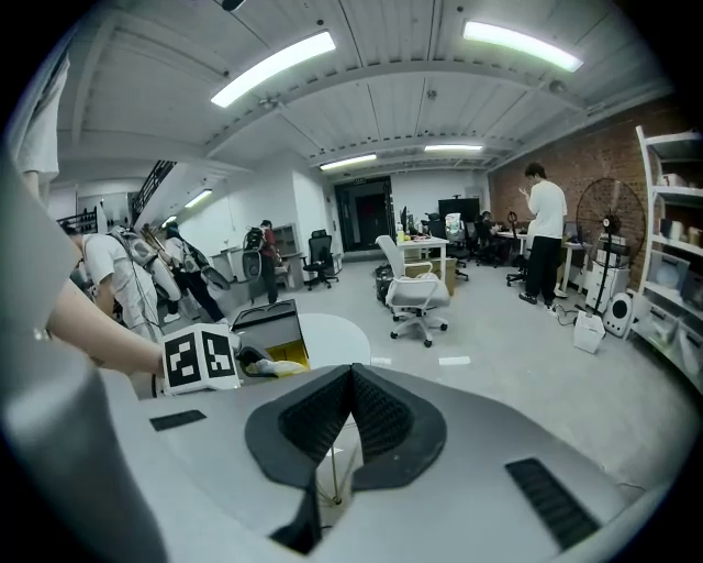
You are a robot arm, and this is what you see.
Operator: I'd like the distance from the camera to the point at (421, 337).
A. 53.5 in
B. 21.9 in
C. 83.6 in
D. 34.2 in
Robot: A. 53.5 in
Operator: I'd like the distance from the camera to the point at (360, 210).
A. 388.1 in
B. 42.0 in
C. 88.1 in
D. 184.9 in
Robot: D. 184.9 in
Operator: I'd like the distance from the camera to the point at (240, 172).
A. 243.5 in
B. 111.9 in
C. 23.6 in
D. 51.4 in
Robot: B. 111.9 in
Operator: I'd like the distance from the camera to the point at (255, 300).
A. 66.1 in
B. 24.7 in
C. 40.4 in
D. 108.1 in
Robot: D. 108.1 in
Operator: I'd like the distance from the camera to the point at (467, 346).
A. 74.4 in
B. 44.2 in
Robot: B. 44.2 in
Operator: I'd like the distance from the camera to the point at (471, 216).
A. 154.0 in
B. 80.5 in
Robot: A. 154.0 in
